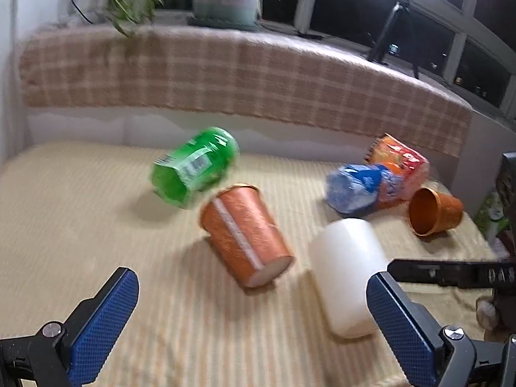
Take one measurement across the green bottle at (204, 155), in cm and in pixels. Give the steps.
True size: about 12.5 cm
Edge pixels: (158, 193), (231, 135)
Size in pixels = sqrt((231 - 158)^2 + (193 - 135)^2) = 93 px
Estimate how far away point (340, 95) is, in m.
0.432
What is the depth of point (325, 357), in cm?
20.8
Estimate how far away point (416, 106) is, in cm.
44.9
